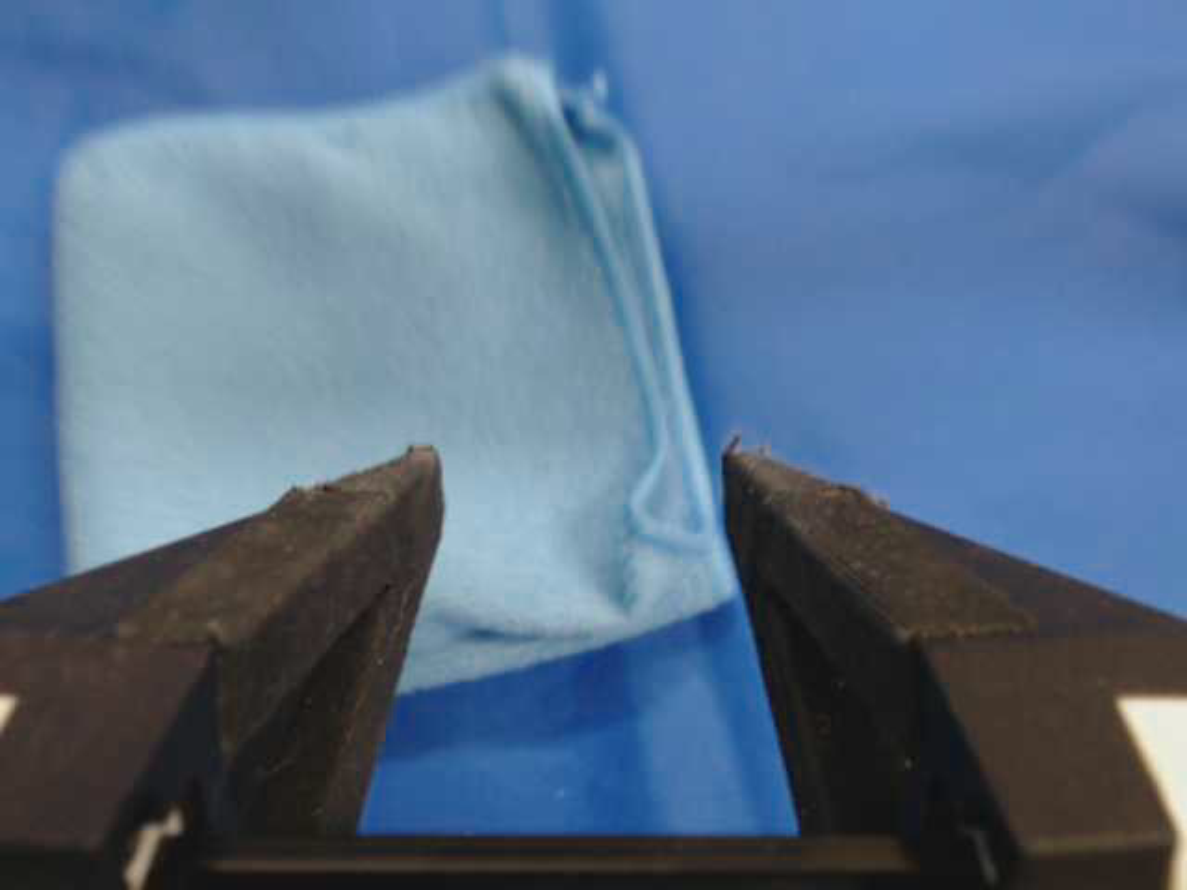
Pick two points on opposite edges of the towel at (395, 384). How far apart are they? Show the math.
True size ≈ 14.7 cm
Edge pixels: (60, 443), (676, 336)
Apparent size = √((676 − 60)² + (443 − 336)²) = 625 px
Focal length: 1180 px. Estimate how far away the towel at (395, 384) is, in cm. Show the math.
Distance = focal length × true size / apparent size = 1180 × 14.7 / 625 = 27.8 cm
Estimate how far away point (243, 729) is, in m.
0.095
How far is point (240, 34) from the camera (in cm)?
32.8
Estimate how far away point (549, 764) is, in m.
0.253
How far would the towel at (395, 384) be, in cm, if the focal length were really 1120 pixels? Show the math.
Distance = focal length × true size / apparent size = 1120 × 14.7 / 625 = 26.3 cm
